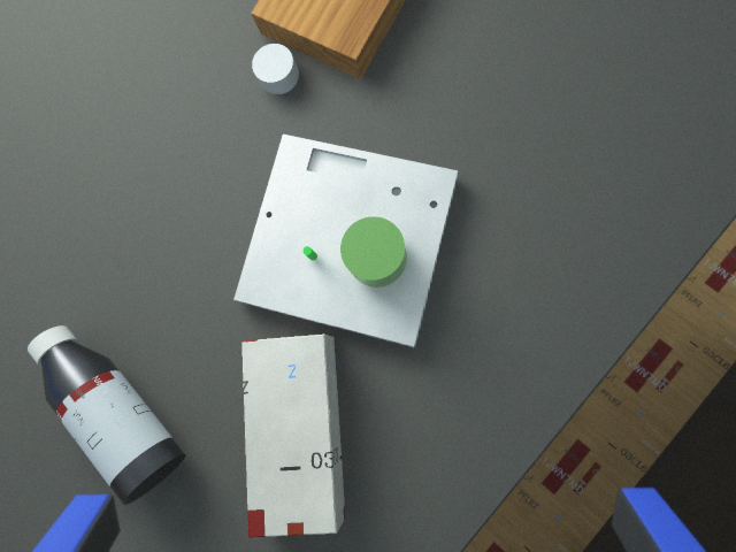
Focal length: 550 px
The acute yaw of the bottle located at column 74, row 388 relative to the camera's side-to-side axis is 47°.
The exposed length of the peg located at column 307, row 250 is 19 millimetres.
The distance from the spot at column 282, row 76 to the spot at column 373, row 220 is 148 millimetres.
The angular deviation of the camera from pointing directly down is 11°.
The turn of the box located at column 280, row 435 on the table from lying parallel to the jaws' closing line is 86°.
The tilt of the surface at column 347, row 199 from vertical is 90°.
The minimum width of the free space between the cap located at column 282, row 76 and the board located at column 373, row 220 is 42 millimetres.
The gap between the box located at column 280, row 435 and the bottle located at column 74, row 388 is 50 millimetres.
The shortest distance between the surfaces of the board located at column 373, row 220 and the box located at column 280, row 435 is 7 millimetres.
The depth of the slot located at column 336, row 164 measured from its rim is 5 millimetres.
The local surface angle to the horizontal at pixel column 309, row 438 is 0°.
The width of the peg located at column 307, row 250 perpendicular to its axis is 6 millimetres.
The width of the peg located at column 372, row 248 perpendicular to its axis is 43 millimetres.
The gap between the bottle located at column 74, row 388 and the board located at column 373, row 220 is 96 millimetres.
